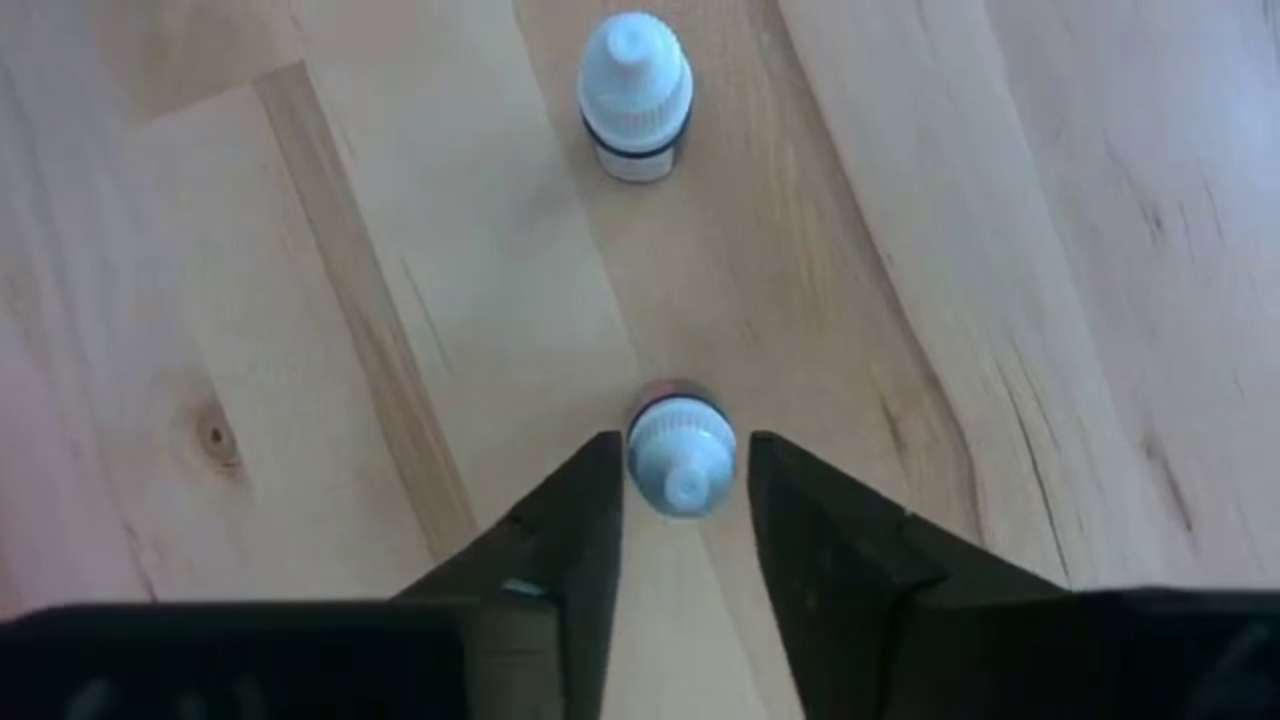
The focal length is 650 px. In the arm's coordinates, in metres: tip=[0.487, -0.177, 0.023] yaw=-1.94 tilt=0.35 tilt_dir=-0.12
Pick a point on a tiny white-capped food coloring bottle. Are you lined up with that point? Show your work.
Tiny white-capped food coloring bottle: at (681, 457)
Spot straight below the gripper: (700, 472)
Offset right in the image ~ -0.003 m
Offset up in the image ~ 0.004 m
Image right, in the arm's axes = (cos(yaw), sin(yaw)) = (cos(-1.94), sin(-1.94)) = (-0.361, -0.933)
Image up, in the arm's axes = (-sin(yaw), cos(yaw)) = (0.933, -0.361)
Move = offset right * image right + offset up * image up = -0.003 * (-0.361, -0.933) + 0.004 * (0.933, -0.361) = (0.005, 0.001) m
Goal = tip + move = (0.487, -0.177) + (0.005, 0.001) = (0.492, -0.176) m
Distance to move = sqrt(0.005**2 + 0.001**2) = 0.005 m
Lined up (within 0.02 m)? 0.005 < 0.02, so yes
